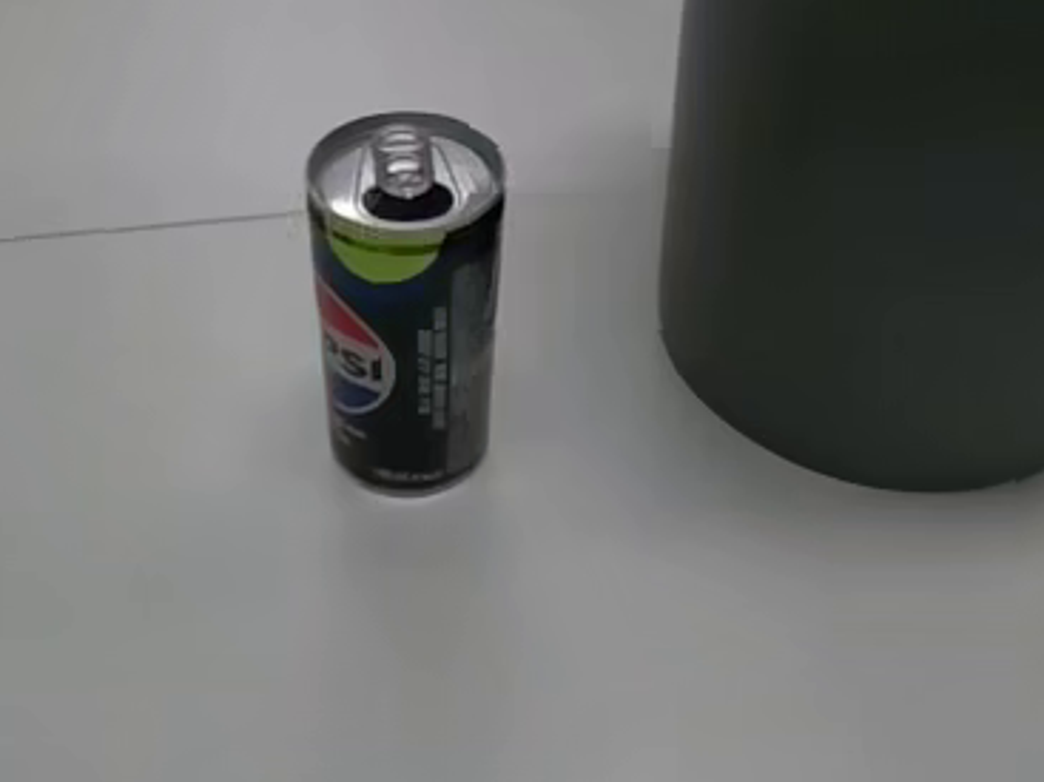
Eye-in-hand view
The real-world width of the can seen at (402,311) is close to 50 mm.
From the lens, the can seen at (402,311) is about 298 mm away.
